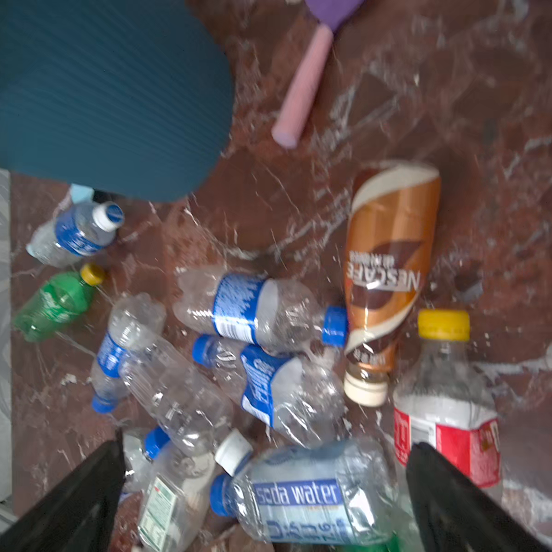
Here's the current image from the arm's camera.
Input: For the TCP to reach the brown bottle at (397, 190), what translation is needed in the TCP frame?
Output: right 0.09m / up 0.05m / forward 0.14m
